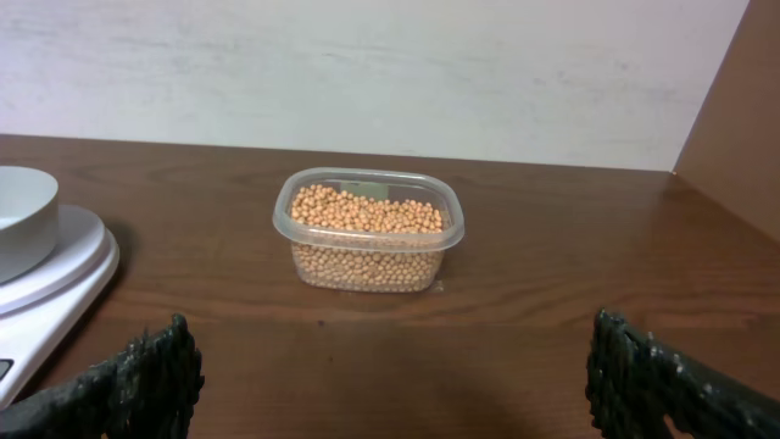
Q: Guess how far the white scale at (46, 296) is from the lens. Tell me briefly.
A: 27.6 centimeters from the camera.
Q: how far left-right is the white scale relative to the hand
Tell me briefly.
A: About 24.0 centimeters left.
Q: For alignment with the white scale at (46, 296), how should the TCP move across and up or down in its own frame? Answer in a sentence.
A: Go 24.0 centimeters left and 9.5 centimeters down.
